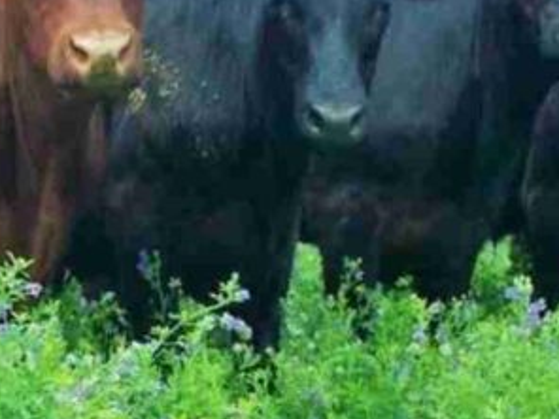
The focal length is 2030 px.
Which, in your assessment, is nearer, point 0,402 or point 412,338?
point 0,402

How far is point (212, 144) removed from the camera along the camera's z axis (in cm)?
818

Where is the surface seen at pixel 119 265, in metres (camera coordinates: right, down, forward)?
(-0.65, 0.23, 8.28)

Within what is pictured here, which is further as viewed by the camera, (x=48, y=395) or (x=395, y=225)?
(x=395, y=225)

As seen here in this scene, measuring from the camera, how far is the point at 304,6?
8092mm

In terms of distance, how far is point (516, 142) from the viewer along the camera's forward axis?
980 cm

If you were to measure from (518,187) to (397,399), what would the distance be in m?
4.61

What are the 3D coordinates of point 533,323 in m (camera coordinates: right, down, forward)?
(0.93, 0.42, 7.43)

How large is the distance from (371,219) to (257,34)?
1436 mm

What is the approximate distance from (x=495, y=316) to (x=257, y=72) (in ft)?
6.73

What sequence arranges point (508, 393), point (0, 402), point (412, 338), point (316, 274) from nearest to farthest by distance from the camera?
point (0, 402) < point (508, 393) < point (412, 338) < point (316, 274)

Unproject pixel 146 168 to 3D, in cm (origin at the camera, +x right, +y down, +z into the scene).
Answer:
(-54, -16, 822)

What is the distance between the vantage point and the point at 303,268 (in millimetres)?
14648

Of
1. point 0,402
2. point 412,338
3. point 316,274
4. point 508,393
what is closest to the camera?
point 0,402

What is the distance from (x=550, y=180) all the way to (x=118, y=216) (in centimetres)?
346

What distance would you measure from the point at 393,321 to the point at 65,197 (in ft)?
5.92

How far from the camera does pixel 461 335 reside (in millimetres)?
8342

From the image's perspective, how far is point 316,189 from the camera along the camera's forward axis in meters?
9.52

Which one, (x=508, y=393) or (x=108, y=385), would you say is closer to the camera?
(x=108, y=385)

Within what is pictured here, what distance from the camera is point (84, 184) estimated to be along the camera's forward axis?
277 inches

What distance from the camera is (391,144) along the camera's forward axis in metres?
9.48

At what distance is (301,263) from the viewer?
15251mm

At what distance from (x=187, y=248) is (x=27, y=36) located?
1640 mm
